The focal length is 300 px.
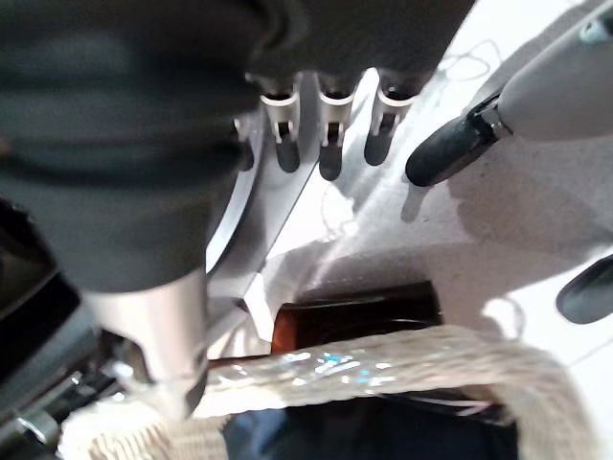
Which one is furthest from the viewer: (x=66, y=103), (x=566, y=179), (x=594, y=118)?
(x=566, y=179)

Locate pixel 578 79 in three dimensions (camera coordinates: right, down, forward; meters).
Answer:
(0.204, -0.118, 0.212)

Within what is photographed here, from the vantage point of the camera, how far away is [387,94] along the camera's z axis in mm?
113

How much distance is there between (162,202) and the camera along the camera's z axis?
63mm

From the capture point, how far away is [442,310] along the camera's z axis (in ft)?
1.846

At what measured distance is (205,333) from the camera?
114mm

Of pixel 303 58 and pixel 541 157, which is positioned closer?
pixel 303 58

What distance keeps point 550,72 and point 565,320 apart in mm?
461

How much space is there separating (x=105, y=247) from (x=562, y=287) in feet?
2.154

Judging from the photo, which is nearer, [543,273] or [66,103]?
[66,103]

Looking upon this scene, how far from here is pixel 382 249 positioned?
22.63 inches

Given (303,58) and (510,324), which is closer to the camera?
(303,58)

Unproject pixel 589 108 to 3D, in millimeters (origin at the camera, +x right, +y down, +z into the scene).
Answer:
(223, -102, 223)

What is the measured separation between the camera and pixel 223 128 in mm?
66

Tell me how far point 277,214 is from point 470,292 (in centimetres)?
37.5

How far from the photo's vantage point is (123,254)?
0.070 meters

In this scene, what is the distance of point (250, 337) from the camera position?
737 mm

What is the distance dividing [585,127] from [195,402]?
1.122ft

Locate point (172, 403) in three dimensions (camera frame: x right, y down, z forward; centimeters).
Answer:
(-4.5, 6.0, 11.4)

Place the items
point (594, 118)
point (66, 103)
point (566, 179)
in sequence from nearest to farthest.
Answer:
1. point (66, 103)
2. point (594, 118)
3. point (566, 179)

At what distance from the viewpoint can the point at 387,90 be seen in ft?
0.365

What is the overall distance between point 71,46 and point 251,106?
34 millimetres

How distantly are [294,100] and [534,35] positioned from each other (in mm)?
539
